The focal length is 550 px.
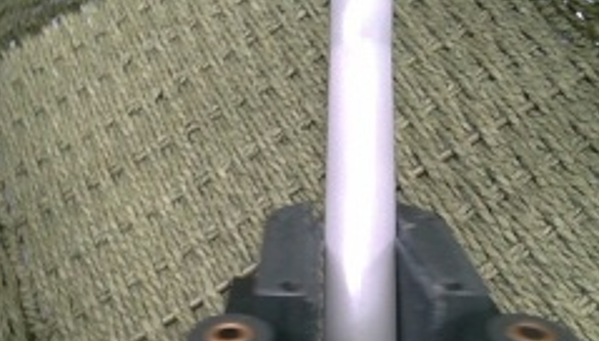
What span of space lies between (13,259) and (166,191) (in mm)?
70

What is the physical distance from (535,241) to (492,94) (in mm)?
64

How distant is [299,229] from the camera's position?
0.325 feet

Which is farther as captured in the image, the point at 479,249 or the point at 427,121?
the point at 427,121

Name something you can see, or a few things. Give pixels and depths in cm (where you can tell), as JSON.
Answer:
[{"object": "basket", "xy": [139, 154], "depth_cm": 24.0}, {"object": "plastic hanger", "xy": [359, 229]}]

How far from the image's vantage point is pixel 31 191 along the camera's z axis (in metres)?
0.240

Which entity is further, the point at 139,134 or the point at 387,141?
the point at 139,134

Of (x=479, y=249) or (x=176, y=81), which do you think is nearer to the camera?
(x=479, y=249)

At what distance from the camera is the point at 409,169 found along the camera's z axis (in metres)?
0.215

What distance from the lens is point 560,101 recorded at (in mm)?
217

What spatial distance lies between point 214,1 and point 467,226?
163 mm

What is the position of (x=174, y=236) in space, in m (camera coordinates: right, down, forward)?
(-0.051, 0.027, 0.218)

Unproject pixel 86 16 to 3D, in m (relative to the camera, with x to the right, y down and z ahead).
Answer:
(-0.109, -0.078, 0.284)

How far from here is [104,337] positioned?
203 millimetres

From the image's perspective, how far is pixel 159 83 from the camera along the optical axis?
0.838 feet

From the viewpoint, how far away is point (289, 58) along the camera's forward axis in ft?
0.817

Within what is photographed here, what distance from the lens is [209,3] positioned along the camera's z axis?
273 mm

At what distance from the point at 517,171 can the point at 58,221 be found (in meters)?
0.188
